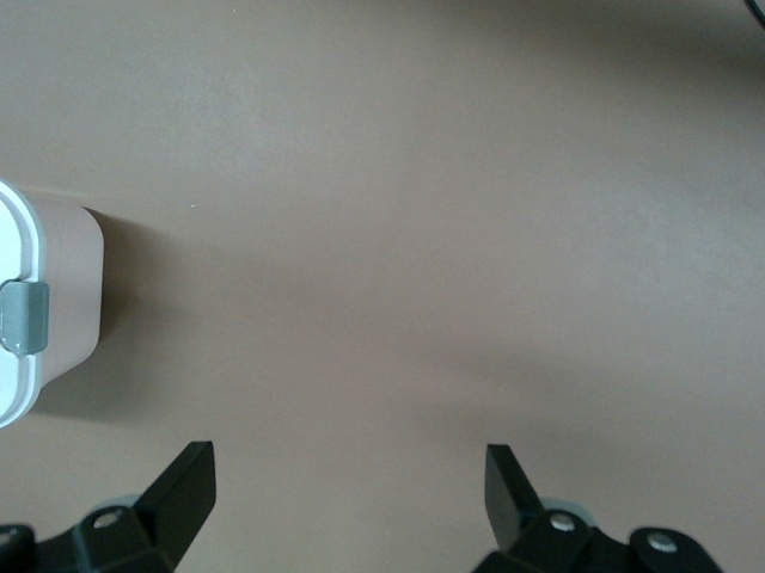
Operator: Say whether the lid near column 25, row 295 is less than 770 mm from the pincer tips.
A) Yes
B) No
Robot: A) Yes
